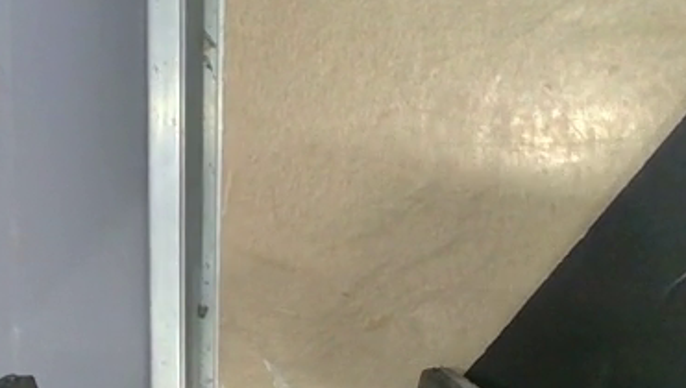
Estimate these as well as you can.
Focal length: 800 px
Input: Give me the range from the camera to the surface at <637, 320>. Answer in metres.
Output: 0.140m
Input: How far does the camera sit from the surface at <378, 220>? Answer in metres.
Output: 0.152m
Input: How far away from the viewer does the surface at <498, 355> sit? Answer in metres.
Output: 0.147m
